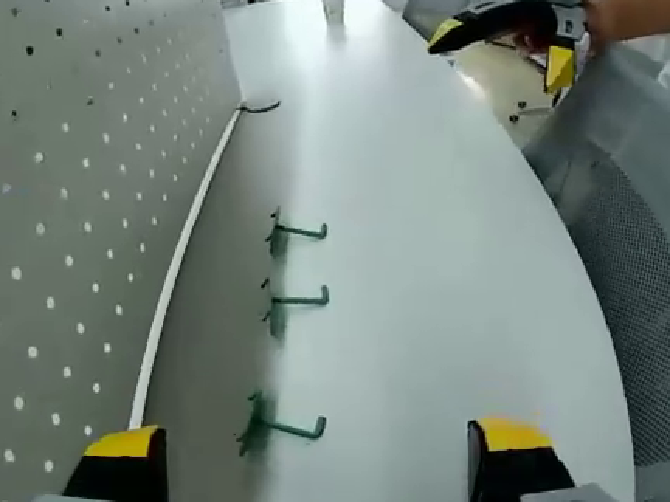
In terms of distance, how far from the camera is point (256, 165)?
33.1 centimetres

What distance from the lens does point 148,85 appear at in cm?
19.5

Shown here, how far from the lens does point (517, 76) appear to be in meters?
2.443

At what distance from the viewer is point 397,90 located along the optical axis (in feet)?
1.445

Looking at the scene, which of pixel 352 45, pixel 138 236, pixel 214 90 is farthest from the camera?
pixel 352 45

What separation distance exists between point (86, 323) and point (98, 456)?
10.2 centimetres

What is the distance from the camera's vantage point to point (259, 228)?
0.271 meters

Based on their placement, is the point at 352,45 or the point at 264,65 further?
the point at 352,45

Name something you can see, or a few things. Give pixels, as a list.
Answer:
- white pegboard (0, 192)

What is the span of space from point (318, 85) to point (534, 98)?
101.05 inches

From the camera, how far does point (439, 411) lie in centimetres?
17.2

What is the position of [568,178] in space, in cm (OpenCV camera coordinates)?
(24.9, -8.2, 28.0)

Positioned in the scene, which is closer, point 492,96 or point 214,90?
point 214,90

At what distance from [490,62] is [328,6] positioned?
9.015 feet

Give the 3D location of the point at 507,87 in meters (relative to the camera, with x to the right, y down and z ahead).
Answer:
(1.452, -1.384, 2.220)

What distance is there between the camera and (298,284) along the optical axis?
0.770 feet

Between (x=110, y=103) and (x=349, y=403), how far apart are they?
0.239 m

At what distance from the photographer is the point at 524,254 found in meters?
0.243
